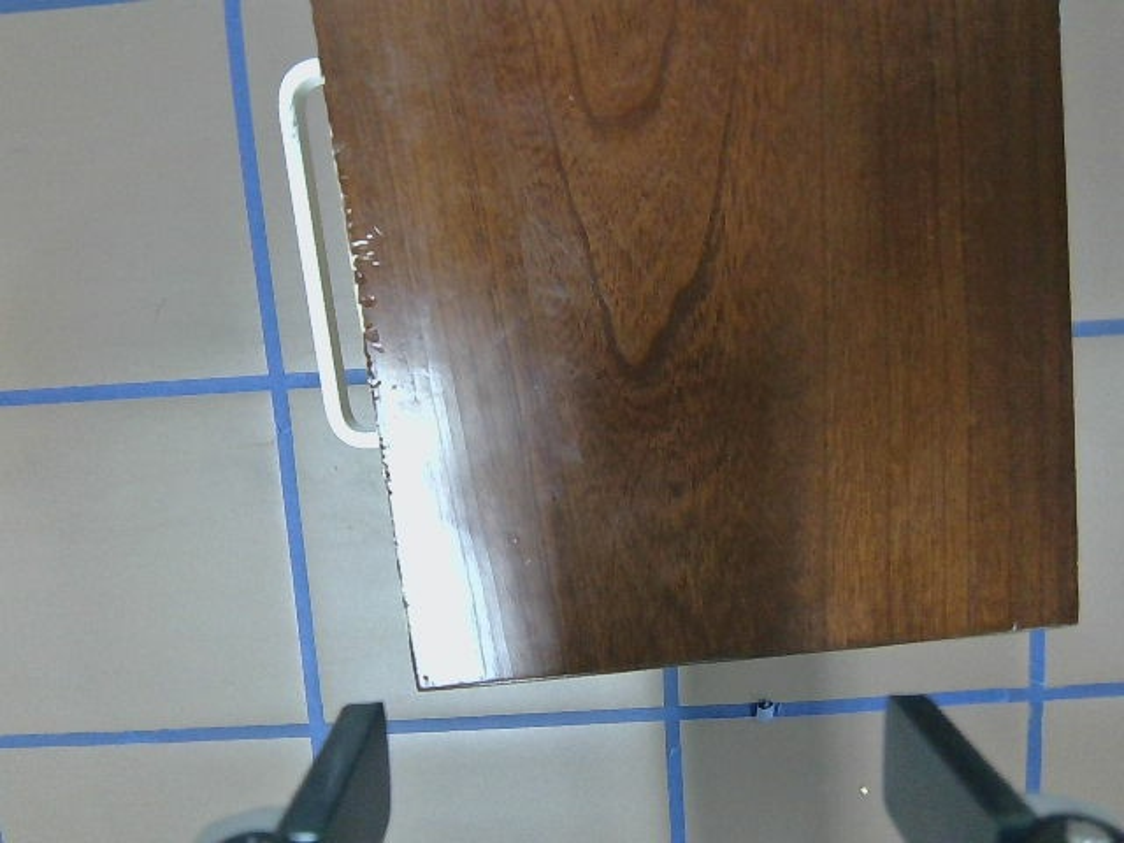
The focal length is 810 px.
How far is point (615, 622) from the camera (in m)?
0.312
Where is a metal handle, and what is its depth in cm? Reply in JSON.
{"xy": [302, 79], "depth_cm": 34.4}
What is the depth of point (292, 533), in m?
0.538
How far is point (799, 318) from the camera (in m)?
0.295
